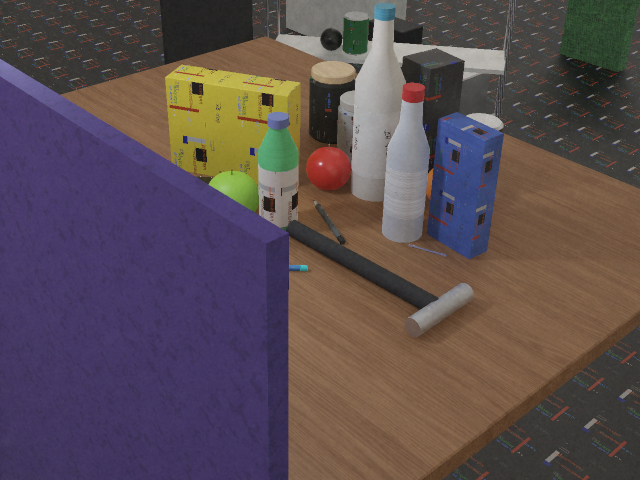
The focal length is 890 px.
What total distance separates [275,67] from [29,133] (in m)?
1.11

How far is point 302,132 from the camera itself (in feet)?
5.27

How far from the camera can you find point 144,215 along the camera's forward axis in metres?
0.69

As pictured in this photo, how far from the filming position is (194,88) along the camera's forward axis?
54.40 inches

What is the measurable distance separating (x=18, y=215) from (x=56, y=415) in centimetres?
27.6

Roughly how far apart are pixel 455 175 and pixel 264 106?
323mm

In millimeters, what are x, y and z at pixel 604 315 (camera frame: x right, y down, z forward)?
(372, 99, 1157)

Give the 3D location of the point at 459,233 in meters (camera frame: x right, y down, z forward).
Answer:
(0.198, -0.009, 1.260)

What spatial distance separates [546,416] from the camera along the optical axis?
2.28 meters

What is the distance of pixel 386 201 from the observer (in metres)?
1.28

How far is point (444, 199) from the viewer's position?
126.2 centimetres

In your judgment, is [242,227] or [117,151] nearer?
[242,227]

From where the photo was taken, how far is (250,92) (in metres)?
1.35

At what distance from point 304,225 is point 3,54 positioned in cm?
353.6

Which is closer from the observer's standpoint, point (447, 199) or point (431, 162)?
point (447, 199)

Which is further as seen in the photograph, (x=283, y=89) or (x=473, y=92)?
(x=473, y=92)

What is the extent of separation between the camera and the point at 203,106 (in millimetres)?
1393
